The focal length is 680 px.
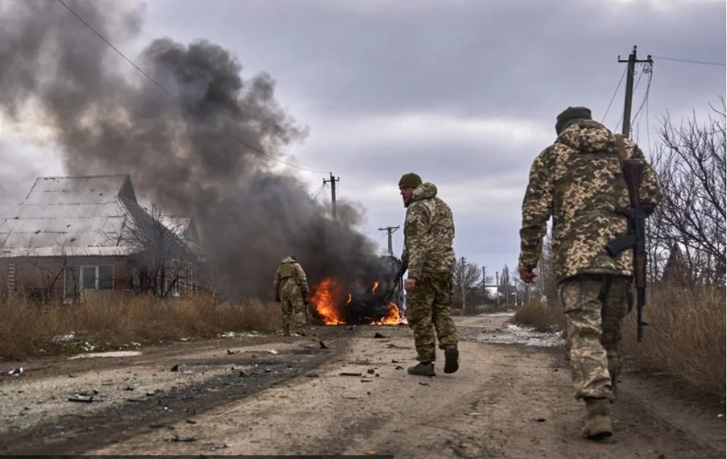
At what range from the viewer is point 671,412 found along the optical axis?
16.0 feet

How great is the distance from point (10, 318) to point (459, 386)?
599cm

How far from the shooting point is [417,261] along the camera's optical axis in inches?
261

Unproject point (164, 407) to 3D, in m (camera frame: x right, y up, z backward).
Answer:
(-1.32, -1.18, -4.55)

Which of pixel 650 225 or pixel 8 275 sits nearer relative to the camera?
pixel 650 225

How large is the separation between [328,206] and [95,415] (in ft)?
86.1

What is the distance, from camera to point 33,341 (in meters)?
8.99

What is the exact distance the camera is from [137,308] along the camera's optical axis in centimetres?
1295

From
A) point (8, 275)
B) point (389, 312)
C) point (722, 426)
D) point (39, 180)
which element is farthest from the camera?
point (39, 180)

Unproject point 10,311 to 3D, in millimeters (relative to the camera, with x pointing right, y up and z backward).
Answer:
(-4614, -1067, -8930)

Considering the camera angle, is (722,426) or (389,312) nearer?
(722,426)

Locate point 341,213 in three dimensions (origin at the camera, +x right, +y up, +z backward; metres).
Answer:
(-0.97, 0.71, -30.22)

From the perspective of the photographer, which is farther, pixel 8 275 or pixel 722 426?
pixel 8 275

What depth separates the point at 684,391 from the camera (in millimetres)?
5590

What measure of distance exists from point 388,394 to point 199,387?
1541 mm

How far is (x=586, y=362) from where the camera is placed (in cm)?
413

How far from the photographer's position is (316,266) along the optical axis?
2541 centimetres

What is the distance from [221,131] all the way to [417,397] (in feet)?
73.7

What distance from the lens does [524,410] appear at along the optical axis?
481 centimetres

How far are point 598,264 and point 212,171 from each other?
23.0m

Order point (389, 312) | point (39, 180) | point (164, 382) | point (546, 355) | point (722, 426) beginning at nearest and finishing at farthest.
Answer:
point (722, 426)
point (164, 382)
point (546, 355)
point (389, 312)
point (39, 180)

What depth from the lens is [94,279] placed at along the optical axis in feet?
99.9

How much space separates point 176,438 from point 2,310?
647 centimetres
